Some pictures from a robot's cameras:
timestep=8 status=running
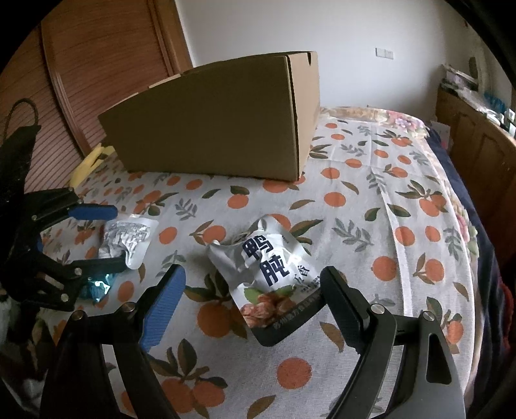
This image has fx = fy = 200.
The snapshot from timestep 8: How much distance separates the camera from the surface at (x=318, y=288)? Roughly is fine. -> 113 millimeters
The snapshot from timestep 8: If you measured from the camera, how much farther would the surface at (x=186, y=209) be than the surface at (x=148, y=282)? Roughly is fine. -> 56 millimeters
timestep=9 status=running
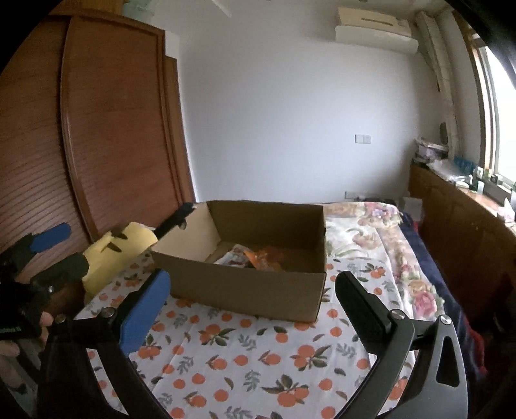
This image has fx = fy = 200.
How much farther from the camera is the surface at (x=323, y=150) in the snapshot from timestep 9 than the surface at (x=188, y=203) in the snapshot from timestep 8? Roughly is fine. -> 1654 millimeters
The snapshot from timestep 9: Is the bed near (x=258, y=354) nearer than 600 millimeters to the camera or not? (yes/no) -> Yes
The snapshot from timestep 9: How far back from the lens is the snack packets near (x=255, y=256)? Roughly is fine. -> 419 millimeters
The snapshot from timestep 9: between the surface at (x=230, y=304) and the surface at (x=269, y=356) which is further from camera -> The surface at (x=230, y=304)
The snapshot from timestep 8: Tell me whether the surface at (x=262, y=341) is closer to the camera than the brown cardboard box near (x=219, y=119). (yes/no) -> Yes
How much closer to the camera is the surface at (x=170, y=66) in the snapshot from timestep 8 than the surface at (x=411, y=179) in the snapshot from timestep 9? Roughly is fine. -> 699 millimeters
